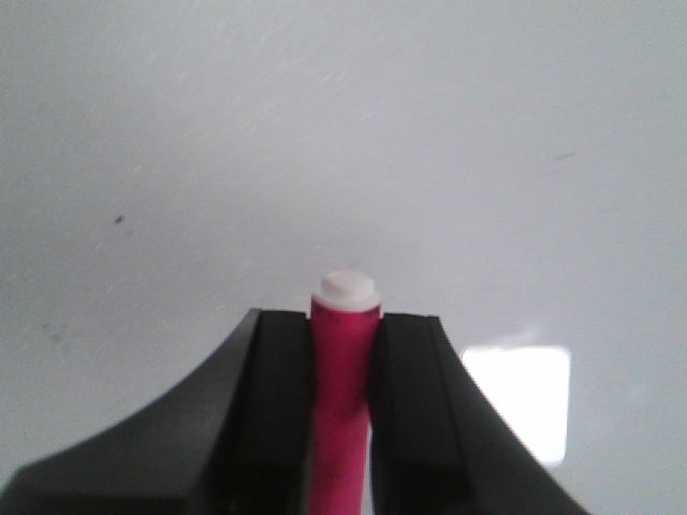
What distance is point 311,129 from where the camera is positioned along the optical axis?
0.153 m

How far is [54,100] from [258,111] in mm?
55

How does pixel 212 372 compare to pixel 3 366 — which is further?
pixel 3 366

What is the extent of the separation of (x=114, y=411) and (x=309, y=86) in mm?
111

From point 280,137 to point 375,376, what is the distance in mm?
78

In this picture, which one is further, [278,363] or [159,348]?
[159,348]

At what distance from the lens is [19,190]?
14.8cm

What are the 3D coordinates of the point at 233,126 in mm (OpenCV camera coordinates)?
(-32, -31, 151)

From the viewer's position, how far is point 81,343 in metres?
0.153

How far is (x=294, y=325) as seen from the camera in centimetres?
11.0

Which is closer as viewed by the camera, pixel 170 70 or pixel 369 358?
pixel 369 358

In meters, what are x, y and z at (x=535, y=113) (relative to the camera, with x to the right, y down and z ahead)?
(0.057, -0.036, 0.158)

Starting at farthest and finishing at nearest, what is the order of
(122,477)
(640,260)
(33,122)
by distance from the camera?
(640,260) → (33,122) → (122,477)

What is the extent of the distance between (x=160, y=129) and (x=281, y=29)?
0.044m

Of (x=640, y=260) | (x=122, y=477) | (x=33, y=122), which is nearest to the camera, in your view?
(x=122, y=477)

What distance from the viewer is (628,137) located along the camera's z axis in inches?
6.37

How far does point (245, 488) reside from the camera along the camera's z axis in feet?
0.241

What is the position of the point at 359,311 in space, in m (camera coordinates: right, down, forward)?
(0.003, 0.016, 0.105)

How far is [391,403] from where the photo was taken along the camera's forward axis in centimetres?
8.5

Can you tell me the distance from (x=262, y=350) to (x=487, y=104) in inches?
3.98

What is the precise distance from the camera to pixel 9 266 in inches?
5.89

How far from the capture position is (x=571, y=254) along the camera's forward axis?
0.164 m

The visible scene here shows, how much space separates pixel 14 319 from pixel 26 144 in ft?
0.163
